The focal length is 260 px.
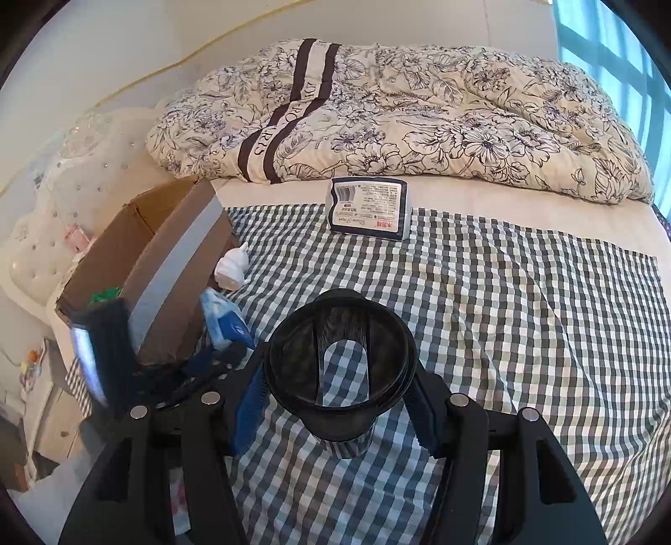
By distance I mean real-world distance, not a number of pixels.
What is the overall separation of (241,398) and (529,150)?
52.6cm

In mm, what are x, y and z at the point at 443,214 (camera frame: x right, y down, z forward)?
(159, -98, 349)

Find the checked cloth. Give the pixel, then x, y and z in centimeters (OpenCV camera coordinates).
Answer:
(525, 315), at (20.8, 3.7, 22.6)

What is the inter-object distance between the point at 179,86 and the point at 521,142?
1798 millimetres

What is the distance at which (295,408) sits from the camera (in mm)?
90

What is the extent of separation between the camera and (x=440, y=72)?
0.49 m

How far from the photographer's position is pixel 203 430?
58 millimetres

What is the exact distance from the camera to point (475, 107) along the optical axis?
439 millimetres

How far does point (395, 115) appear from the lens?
479 mm

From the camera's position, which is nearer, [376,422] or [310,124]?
[376,422]

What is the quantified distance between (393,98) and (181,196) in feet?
1.90

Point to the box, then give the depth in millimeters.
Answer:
(167, 271), 254 millimeters

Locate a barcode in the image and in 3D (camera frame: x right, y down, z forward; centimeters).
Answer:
(346,193), at (1.5, -12.4, 35.2)

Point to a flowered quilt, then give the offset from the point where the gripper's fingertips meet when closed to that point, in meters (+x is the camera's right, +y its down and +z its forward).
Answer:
(398,113), offset (0.141, -0.419, 0.357)

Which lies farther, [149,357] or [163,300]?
[163,300]

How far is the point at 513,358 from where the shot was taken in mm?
204

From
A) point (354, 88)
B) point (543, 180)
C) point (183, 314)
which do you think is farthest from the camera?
point (354, 88)

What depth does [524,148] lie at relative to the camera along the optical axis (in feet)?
1.07

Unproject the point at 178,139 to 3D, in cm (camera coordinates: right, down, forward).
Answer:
(-53.7, -48.4, 66.6)

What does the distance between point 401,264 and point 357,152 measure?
10.36 inches

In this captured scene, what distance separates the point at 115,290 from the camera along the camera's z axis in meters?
0.26
